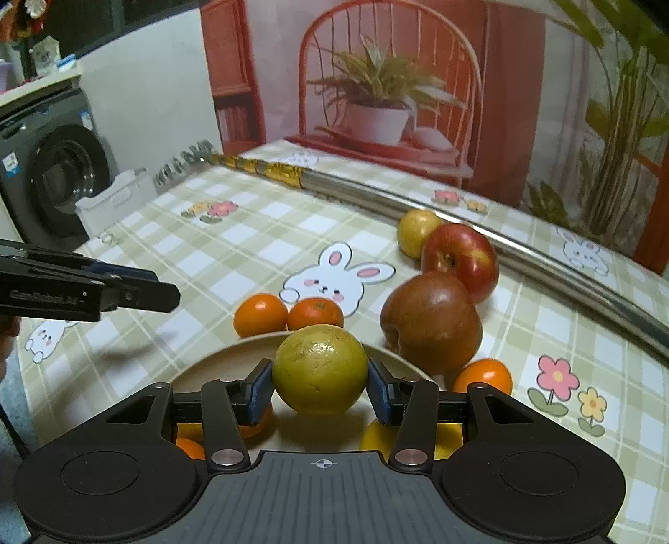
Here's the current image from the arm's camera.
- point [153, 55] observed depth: 93cm
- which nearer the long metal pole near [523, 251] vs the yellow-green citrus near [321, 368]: the yellow-green citrus
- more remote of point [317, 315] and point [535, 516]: point [317, 315]
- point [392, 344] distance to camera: 21cm
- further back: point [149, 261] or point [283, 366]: point [149, 261]
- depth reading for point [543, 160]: 46cm
